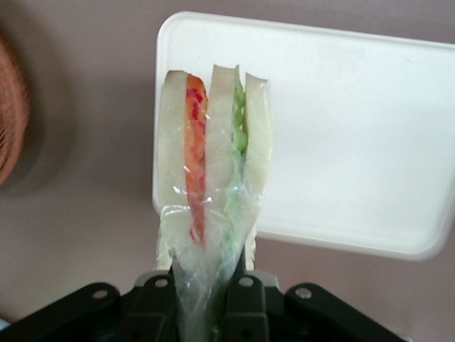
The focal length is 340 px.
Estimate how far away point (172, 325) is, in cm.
10.2
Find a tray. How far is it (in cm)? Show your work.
Position in the image: (379, 151)
Edges: (307, 243), (334, 30)
Size in the image = sqrt((334 - 307)^2 + (243 - 30)^2) = 215 px
Real size: about 27.1 cm
Depth = focal length * real size / size in the image = 340 * 27.1 / 215 = 42.9 cm
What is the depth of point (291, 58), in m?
0.386
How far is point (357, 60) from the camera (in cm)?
37.9
